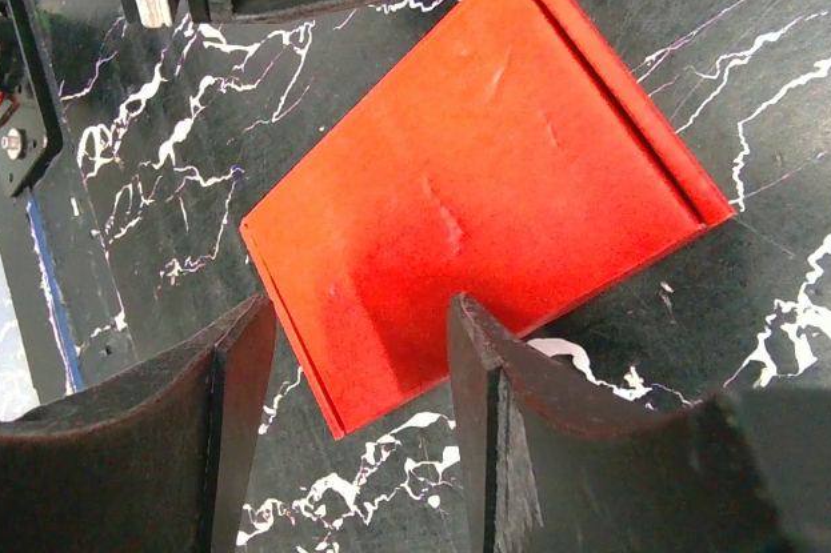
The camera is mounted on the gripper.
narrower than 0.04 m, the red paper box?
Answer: No
